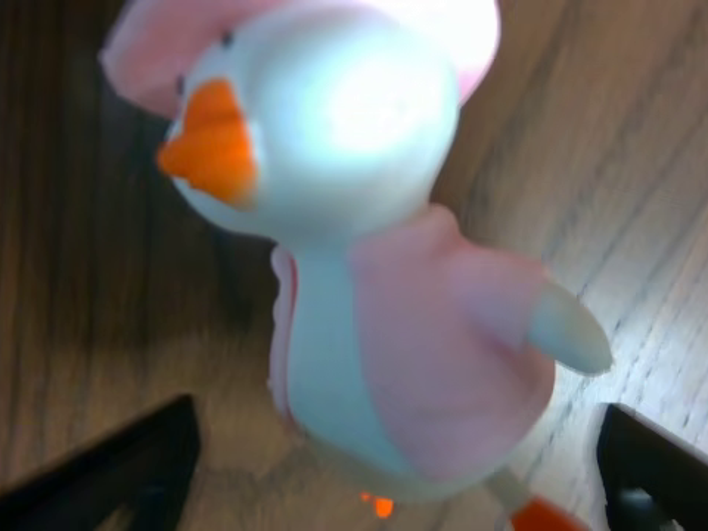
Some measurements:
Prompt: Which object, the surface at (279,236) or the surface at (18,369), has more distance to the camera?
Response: The surface at (18,369).

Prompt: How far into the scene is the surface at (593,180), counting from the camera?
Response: Approx. 110 mm.

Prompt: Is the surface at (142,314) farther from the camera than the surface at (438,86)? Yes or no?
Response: Yes.

